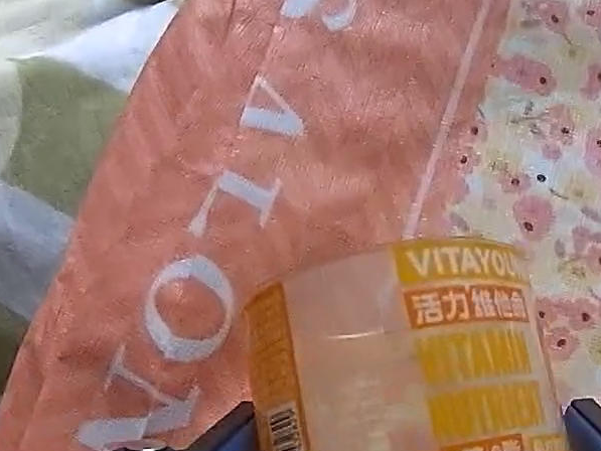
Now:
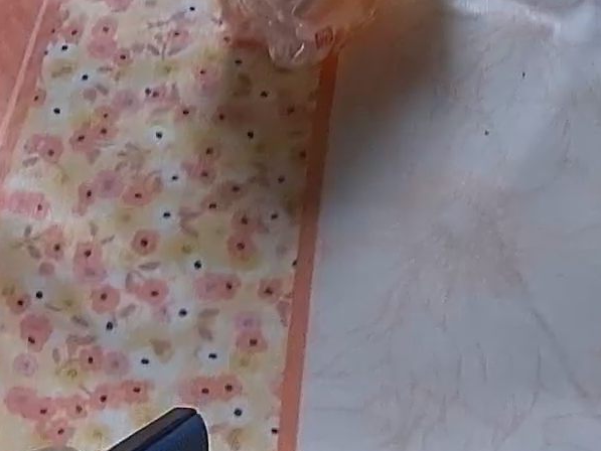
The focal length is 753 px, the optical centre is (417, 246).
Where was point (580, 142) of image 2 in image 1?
out of view
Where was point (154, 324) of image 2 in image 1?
out of view
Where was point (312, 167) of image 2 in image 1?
out of view
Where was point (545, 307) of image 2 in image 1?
out of view
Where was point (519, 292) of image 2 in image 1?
out of view
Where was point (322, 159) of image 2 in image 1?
out of view
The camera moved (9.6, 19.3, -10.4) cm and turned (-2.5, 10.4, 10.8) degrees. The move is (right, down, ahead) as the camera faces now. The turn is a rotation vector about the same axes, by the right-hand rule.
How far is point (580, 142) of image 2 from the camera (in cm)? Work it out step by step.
Match in image 1: out of view, so can't triangulate
Estimated depth: about 26.9 cm
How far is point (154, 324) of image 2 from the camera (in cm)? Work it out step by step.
Match in image 1: out of view, so can't triangulate
Estimated depth: about 22.1 cm
